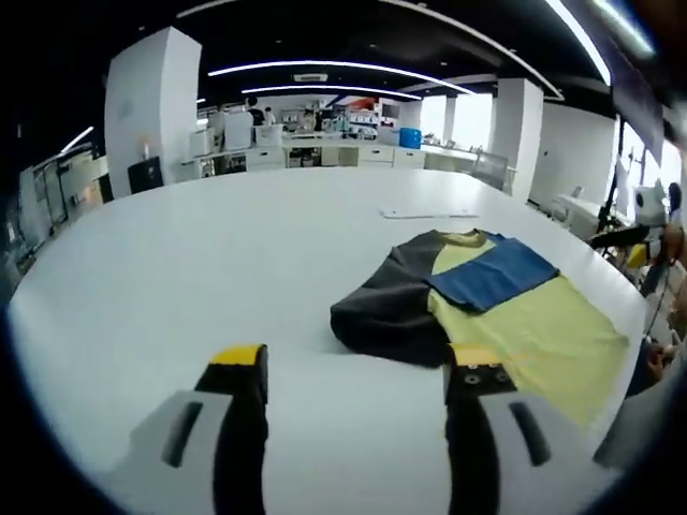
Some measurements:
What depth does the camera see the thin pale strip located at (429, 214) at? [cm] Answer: Estimated at 54.1 cm.
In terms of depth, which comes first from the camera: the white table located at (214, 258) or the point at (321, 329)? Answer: The point at (321, 329), it seems.
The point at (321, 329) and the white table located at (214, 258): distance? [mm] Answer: Estimated: 243 mm.
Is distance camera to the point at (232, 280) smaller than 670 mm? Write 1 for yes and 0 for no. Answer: 1
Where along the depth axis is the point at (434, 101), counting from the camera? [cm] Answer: Roughly 511.0 cm from the viewpoint.
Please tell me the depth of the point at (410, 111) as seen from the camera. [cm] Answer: Looks like 555.3 cm.
